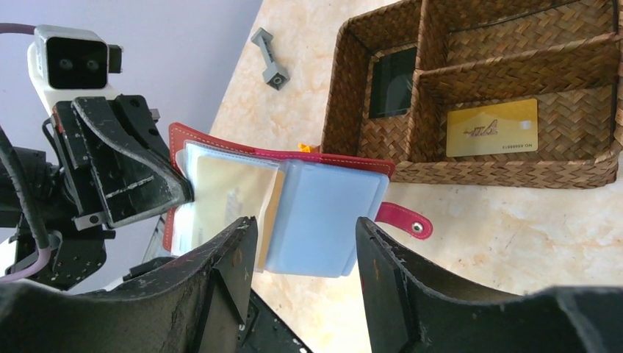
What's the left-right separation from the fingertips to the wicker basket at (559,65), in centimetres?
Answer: Estimate: 21.3 cm to the right.
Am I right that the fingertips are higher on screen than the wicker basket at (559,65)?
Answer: No.
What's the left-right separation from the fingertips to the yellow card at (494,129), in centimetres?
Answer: Estimate: 19.5 cm to the right.
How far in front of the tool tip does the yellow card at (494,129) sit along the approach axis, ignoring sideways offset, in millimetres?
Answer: Around 171 mm forward.
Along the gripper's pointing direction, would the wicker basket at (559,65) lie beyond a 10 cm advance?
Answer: Yes.
